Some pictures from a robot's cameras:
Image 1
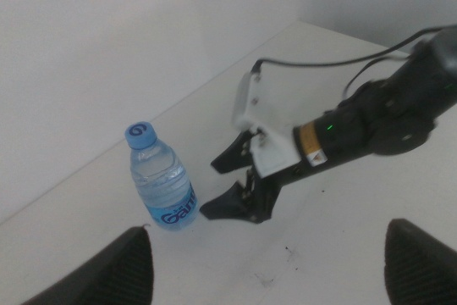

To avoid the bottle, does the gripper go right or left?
right
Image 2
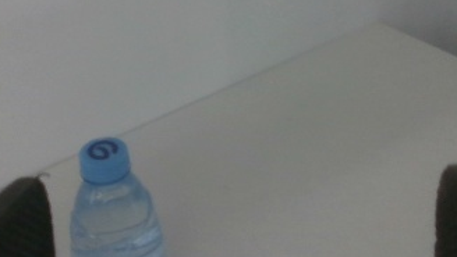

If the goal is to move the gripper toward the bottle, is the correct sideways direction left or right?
left
